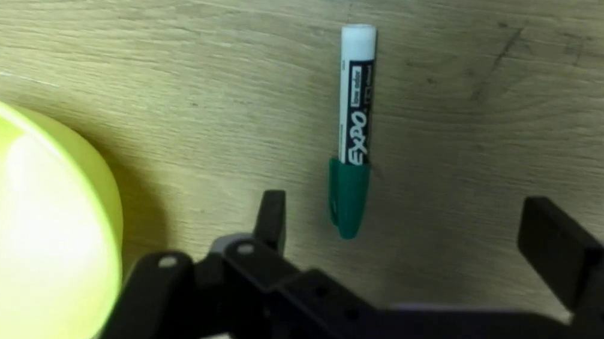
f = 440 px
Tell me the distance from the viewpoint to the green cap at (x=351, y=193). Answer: 10.5 in.
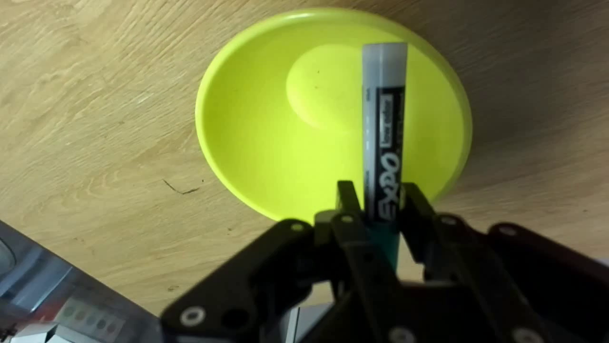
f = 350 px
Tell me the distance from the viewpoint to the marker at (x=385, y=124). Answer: 5.4 in.
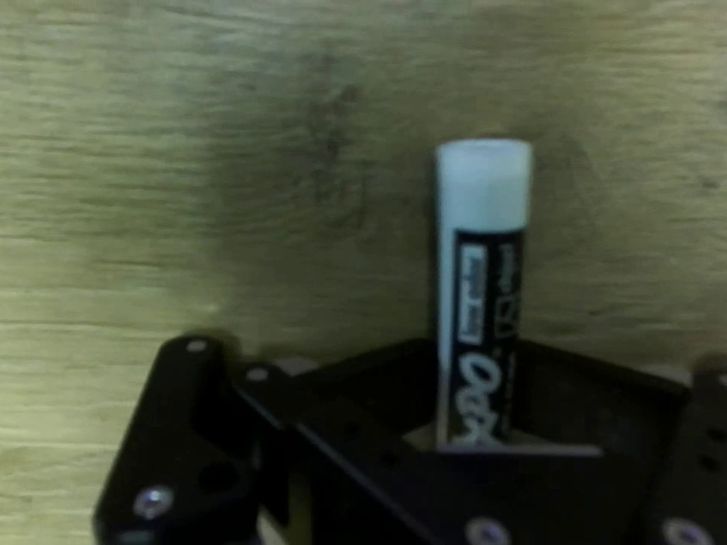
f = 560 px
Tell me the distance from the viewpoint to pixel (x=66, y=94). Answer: 4.7 in.
